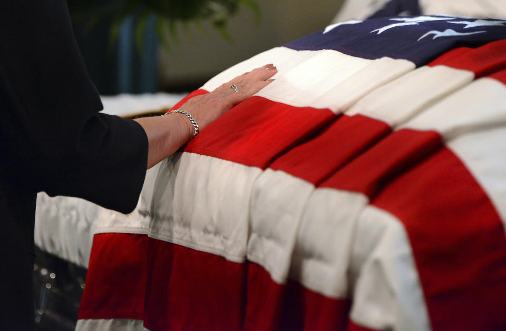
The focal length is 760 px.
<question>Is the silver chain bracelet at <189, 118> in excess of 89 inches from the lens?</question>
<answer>no</answer>
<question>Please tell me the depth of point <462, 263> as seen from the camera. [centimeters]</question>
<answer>106.5 centimeters</answer>
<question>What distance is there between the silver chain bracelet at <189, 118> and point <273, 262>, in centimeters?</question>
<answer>37.3 centimeters</answer>
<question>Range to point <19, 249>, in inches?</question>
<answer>50.0 inches</answer>
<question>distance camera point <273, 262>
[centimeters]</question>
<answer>116.9 centimeters</answer>
